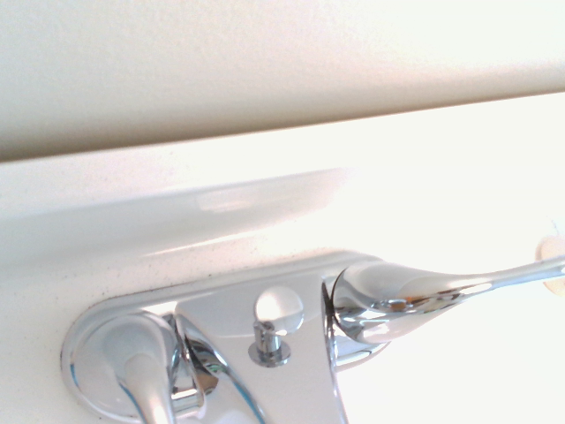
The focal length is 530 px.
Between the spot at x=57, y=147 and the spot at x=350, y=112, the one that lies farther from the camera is the spot at x=350, y=112.
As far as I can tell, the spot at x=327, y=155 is 0.239 m from the camera.
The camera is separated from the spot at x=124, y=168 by 0.206 m.
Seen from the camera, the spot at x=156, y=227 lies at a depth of 0.216 m.
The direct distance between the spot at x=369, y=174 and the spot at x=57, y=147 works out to 0.135 m.
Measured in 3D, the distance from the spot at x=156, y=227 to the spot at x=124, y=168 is 0.027 m.
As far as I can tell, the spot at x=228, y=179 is 0.219 m from the camera.
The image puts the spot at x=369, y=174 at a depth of 0.248 m.
